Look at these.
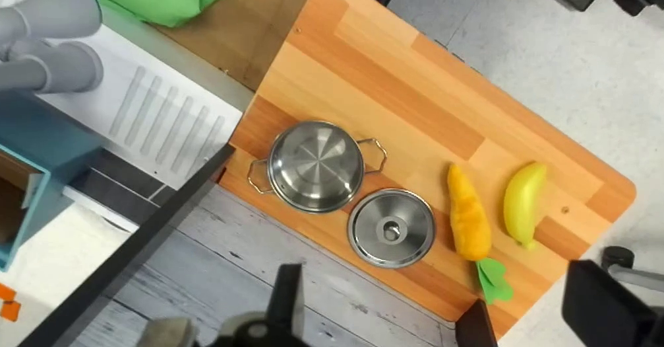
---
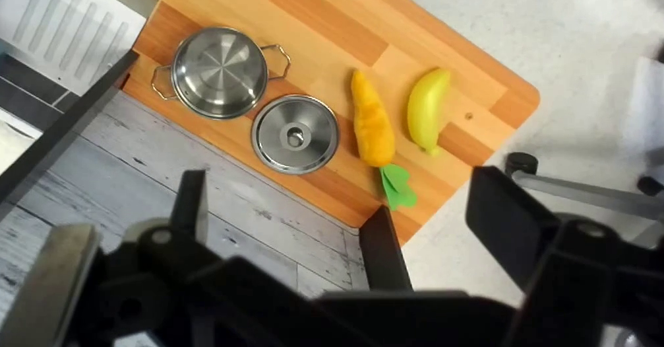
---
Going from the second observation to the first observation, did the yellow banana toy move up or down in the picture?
down
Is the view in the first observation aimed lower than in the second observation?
no
